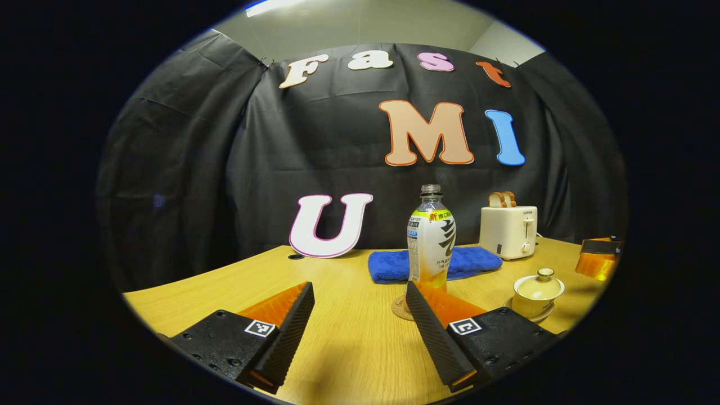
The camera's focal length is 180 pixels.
Question: How far back from the lens is point (296,264)? (Unit: metres) Return JSON.
Answer: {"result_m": 0.436}

Question: Is point (357,279) nearer to the point the photo was taken from than point (307,125)? Return JSON.
Answer: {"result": true}

Question: How far away from the viewer does point (448,106) sit? (Unit: metres) Return JSON.
Answer: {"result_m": 0.569}

Question: Tell me how far it is between point (357,279) and point (471,261). (Unit: metres) Return JSON.
Answer: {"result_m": 0.250}

Question: i need the depth for point (361,111)
(Unit: metres) Return JSON.
Answer: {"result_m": 0.622}

Question: What distance is point (471,261) from the camera at? (Unit: metres) Return JSON.
Answer: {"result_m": 0.316}

Question: What's the distance to point (214,168) from the camera position? (Unit: metres) Return JSON.
Answer: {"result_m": 0.551}

